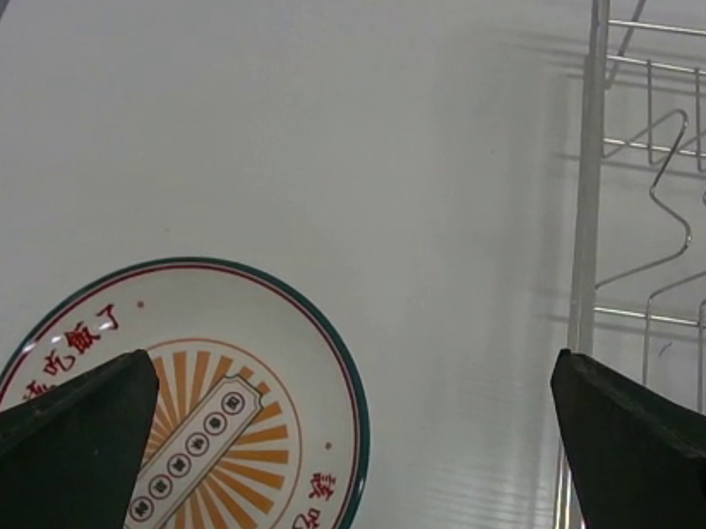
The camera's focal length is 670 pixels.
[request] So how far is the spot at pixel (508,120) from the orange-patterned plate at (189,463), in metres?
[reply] 0.285 metres
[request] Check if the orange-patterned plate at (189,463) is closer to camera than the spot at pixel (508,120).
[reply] yep
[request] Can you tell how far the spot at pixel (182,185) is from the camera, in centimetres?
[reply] 42.1 centimetres
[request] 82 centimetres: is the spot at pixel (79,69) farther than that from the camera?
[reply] nope
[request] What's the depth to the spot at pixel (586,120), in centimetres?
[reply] 42.4 centimetres
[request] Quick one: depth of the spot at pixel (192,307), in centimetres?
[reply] 38.7 centimetres
